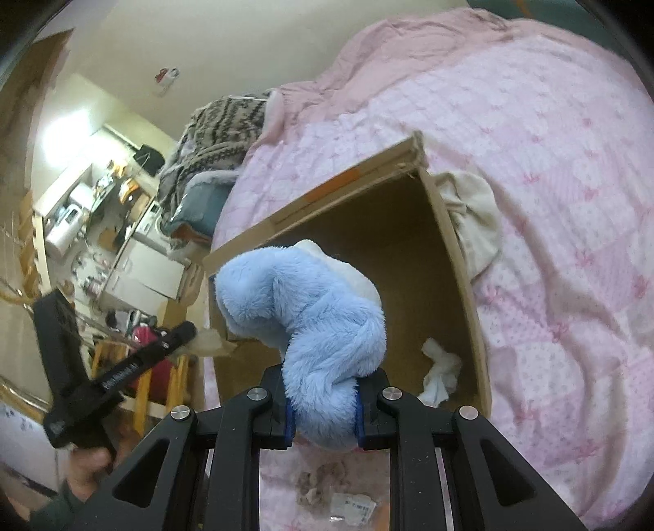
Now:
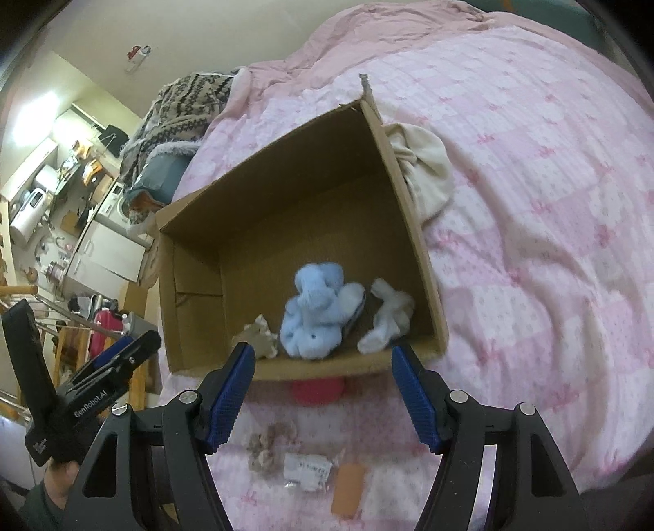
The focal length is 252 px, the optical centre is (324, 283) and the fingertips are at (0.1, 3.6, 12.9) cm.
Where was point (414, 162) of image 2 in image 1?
[464, 213]
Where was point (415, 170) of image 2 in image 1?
[465, 221]
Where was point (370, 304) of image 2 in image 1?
[421, 364]
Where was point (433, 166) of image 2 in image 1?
[483, 215]
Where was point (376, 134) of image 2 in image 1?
[432, 198]
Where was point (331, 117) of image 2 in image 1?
[388, 182]
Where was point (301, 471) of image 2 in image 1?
[346, 509]
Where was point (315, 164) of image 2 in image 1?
[369, 222]
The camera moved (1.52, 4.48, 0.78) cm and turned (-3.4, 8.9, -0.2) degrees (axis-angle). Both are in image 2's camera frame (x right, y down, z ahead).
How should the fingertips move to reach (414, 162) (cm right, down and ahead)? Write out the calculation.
In image 1: (464, 213)
Lens distortion: too large to triangulate
Depth by eye ≈ 25.2 cm
Right of the camera ≈ 10.3 cm
Down from the camera ≈ -13.8 cm
Offset = (right, down, depth) - fingertips = (10.3, -13.8, 25.2) - (0.1, 3.6, 12.9) = (10.2, -17.4, 12.3) cm
Between the fingers? no
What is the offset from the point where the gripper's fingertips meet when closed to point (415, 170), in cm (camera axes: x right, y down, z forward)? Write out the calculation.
In image 1: (465, 221)
Lens distortion: too large to triangulate
Depth by eye ≈ 25.0 cm
Right of the camera ≈ 10.2 cm
Down from the camera ≈ -12.8 cm
Offset = (right, down, depth) - fingertips = (10.2, -12.8, 25.0) - (0.1, 3.6, 12.9) = (10.1, -16.4, 12.1) cm
Between the fingers? no
